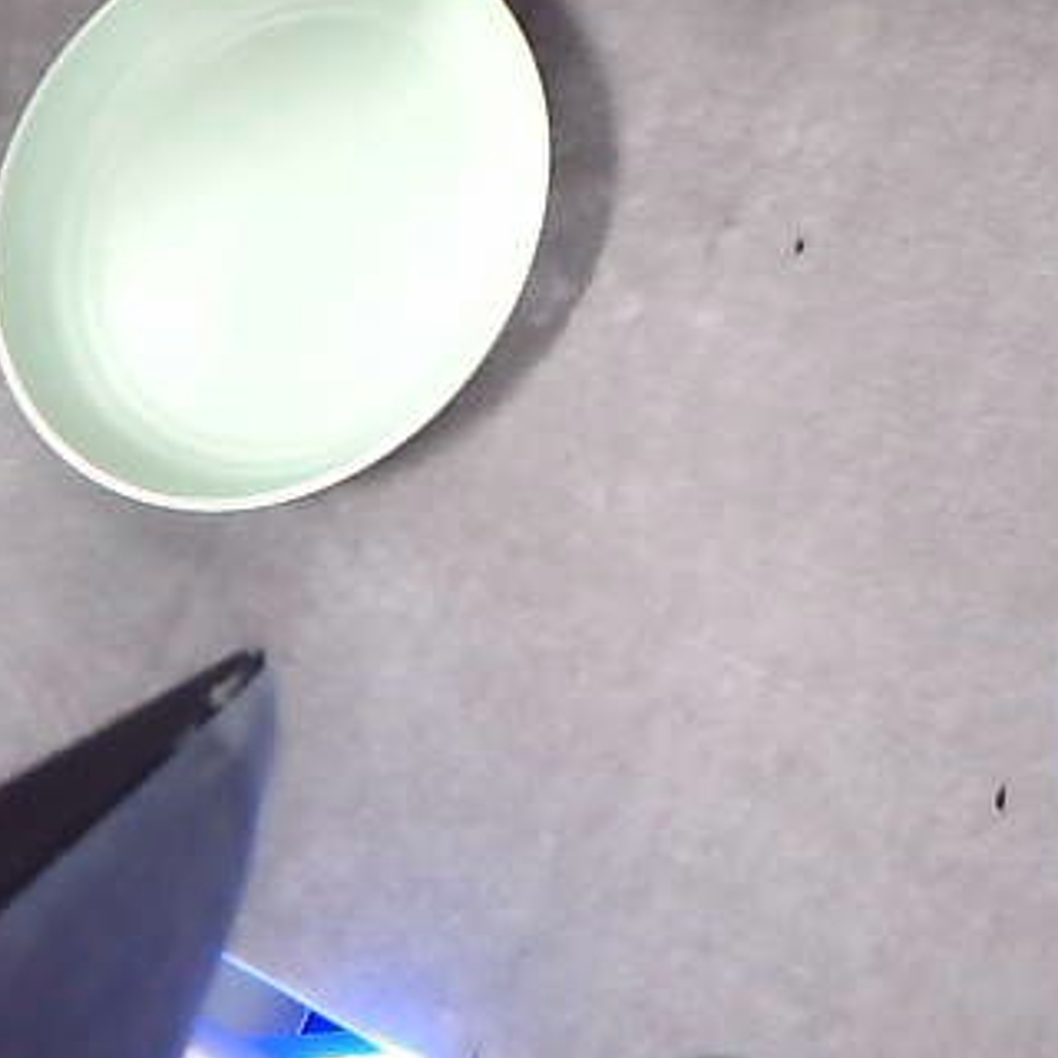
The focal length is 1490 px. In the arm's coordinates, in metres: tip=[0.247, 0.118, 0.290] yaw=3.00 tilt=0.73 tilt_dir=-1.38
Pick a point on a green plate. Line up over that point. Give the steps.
Green plate: pixel (269, 193)
Going straight down, the gripper lands at: (979, 824)
Offset right in the image ≈ -0.223 m
Offset up in the image ≈ 0.202 m
Image right, in the arm's axes = (cos(yaw), sin(yaw)) = (cos(3.00), sin(3.00)) = (-0.990, 0.141)
Image up, in the arm's axes = (-sin(yaw), cos(yaw)) = (-0.141, -0.990)
Move = offset right * image right + offset up * image up = -0.223 * (-0.990, 0.141) + 0.202 * (-0.141, -0.990) = (0.192, -0.231) m
New position = tip + move = (0.247, 0.118) + (0.192, -0.231) = (0.439, -0.113) m
Distance to move = sqrt(0.192^2 + (-0.231)^2) = 0.300 m
Lined up before moving (within 0.02 m)? 0.300 >= 0.02, so no
